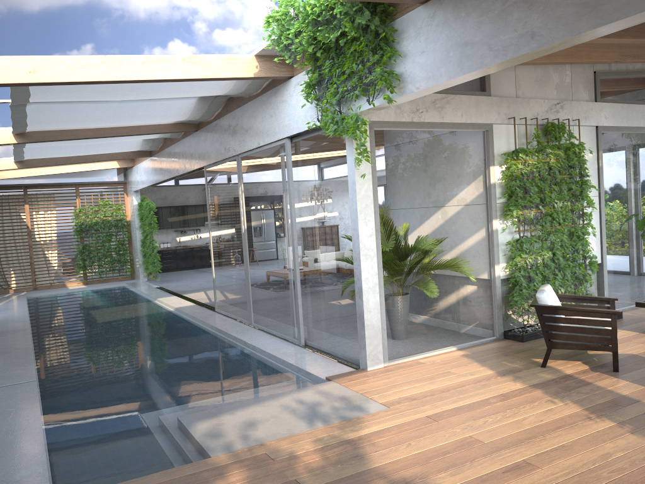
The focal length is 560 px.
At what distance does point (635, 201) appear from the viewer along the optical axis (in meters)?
8.25

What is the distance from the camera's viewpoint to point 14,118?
26.0 ft

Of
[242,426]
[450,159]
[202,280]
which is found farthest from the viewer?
[202,280]

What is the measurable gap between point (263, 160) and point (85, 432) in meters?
4.33

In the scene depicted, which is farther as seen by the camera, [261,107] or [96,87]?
[261,107]

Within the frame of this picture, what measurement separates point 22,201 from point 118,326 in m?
8.48

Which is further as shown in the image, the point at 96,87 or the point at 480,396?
the point at 96,87

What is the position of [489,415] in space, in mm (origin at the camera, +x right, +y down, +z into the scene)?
(1346, 1396, 4495)

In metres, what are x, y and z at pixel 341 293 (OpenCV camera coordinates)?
(0.22, 0.60, 6.50)

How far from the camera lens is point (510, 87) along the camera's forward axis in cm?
696

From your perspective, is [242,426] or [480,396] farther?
[480,396]

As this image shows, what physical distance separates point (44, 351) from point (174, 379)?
316 centimetres

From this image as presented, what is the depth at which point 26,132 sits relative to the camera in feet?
30.3

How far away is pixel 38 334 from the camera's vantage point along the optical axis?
975cm

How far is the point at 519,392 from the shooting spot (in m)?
4.99

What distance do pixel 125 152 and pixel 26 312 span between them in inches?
176

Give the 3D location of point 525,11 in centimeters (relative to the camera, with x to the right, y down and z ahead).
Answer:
(137, -157, 379)

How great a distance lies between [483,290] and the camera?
682cm

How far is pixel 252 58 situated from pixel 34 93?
2.56 metres

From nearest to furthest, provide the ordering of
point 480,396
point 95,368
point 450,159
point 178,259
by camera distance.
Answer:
point 480,396 < point 450,159 < point 95,368 < point 178,259

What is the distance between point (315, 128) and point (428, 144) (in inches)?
51.5

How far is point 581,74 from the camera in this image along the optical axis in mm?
7596

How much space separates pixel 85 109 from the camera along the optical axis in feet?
26.9
